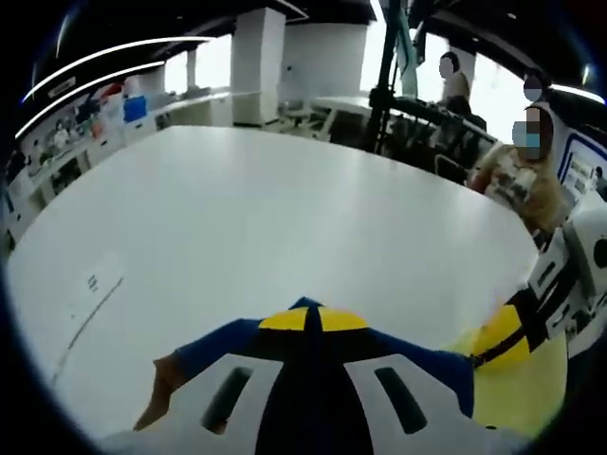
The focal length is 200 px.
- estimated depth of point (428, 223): 22.9 centimetres
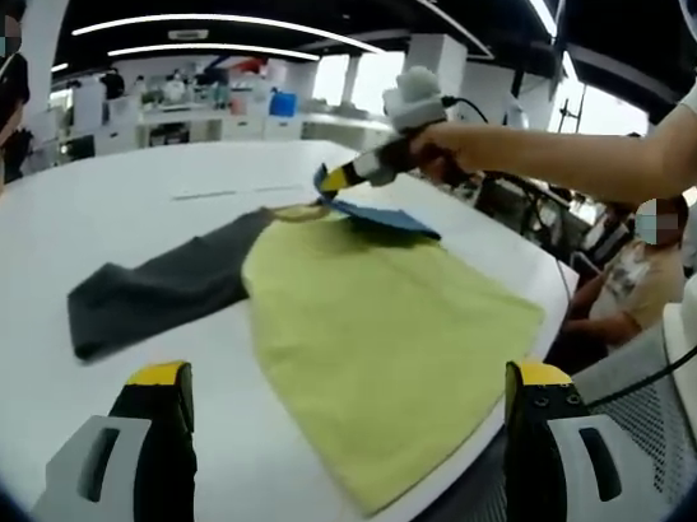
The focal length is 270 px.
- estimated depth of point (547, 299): 37.3 centimetres
